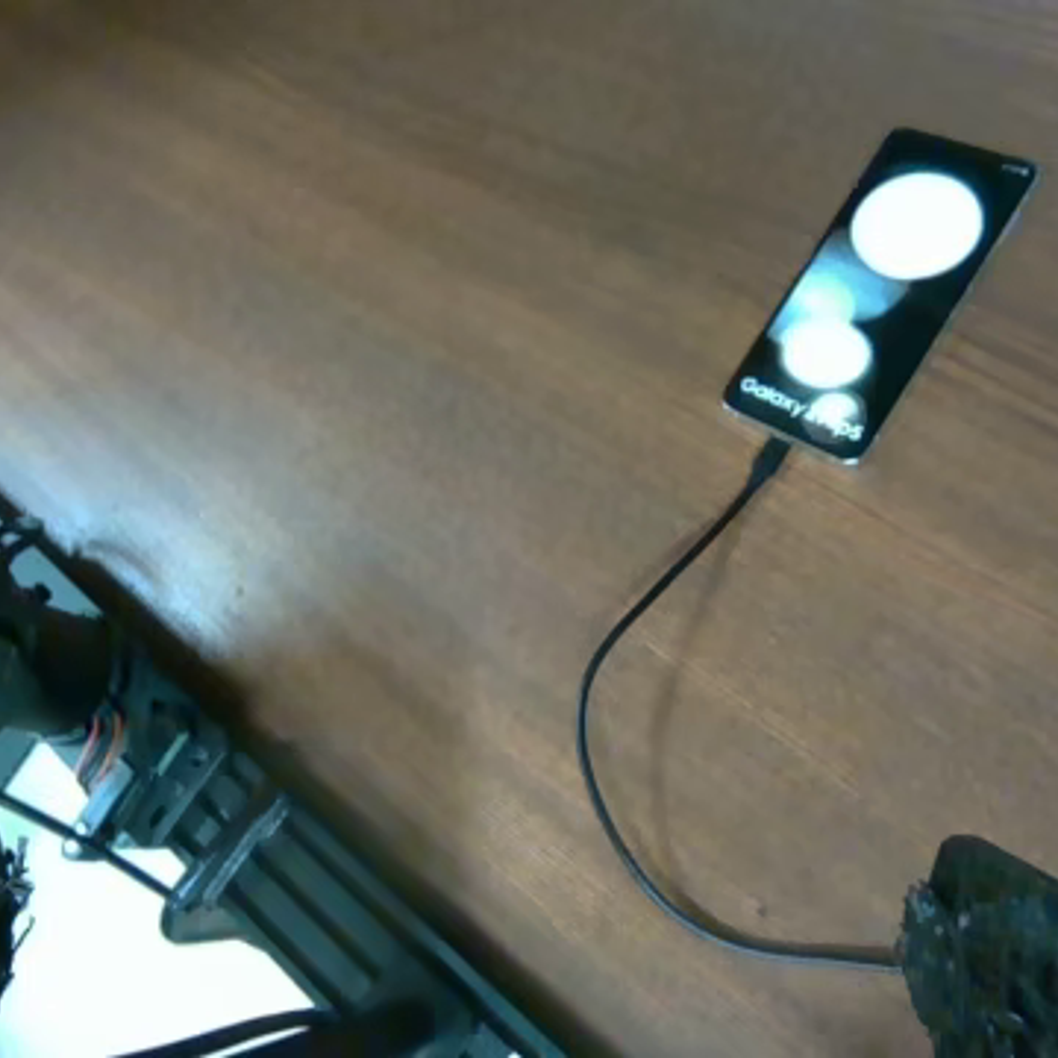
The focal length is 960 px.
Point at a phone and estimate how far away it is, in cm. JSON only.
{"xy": [930, 210], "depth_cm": 44.3}
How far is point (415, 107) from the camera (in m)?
0.58
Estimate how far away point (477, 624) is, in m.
0.46
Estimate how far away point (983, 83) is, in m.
0.46
